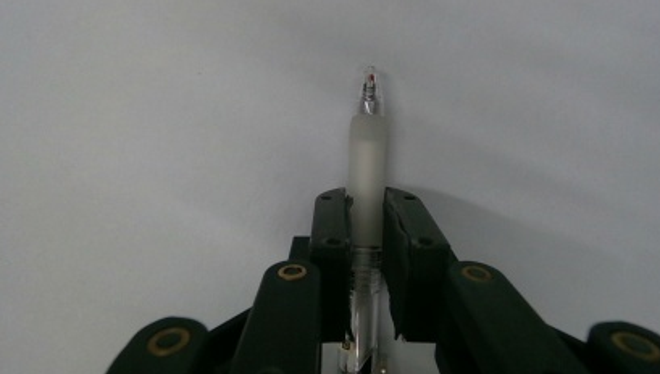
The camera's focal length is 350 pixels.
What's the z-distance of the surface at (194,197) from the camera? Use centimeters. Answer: About 11.5 cm from the camera.
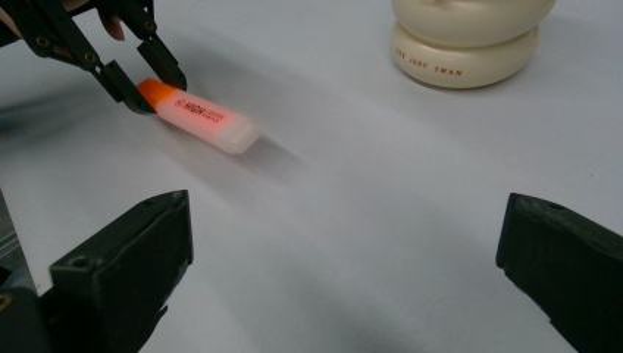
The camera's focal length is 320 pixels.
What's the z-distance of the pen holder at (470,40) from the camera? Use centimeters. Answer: About 19.6 cm from the camera.
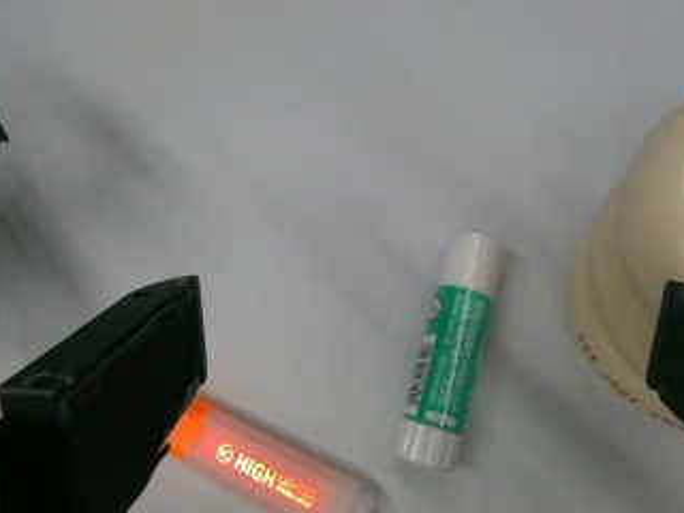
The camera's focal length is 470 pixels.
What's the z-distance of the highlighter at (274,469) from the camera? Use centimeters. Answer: About 18.9 cm from the camera.
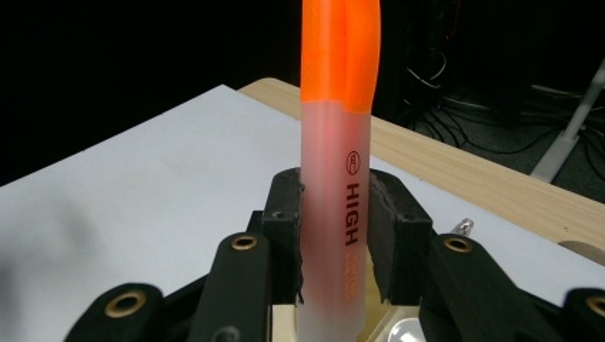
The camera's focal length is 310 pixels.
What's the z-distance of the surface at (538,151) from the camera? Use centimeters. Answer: About 125.8 cm from the camera.
